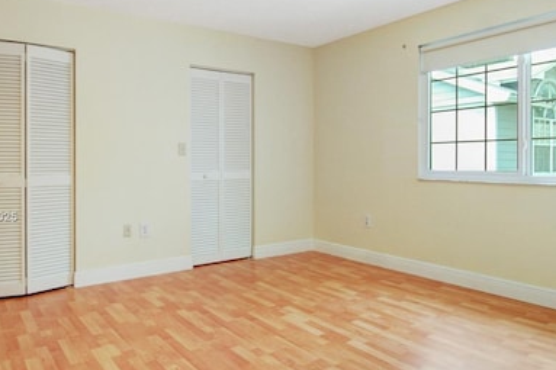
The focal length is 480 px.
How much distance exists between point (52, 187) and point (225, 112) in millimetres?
1922

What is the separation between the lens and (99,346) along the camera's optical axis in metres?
2.88

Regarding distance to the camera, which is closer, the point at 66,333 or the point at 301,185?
the point at 66,333

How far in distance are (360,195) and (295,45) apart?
6.42 feet

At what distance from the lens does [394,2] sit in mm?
4235

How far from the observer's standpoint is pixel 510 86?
3.94 metres

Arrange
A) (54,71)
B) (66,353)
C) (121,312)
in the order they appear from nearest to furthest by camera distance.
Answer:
(66,353) < (121,312) < (54,71)

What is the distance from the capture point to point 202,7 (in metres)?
4.43

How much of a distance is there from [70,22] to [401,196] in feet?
11.2

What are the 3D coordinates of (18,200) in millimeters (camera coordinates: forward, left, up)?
(4013, 2114, -139)

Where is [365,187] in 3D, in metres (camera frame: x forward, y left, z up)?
(5.21, -0.95, -0.04)

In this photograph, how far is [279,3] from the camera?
4.30 m

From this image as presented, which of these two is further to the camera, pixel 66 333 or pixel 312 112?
pixel 312 112

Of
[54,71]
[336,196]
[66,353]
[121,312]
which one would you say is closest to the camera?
[66,353]

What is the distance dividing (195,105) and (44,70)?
1426 millimetres

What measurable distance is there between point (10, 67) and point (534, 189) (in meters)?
4.25

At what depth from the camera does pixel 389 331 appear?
3.05 metres

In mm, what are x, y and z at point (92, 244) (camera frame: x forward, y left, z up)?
(4393, 1674, -545)

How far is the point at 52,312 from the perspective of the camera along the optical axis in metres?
3.55

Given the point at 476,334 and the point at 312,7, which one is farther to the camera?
the point at 312,7

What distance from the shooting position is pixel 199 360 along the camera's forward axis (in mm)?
2635

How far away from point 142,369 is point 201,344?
1.41ft

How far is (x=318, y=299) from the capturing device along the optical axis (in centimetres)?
381
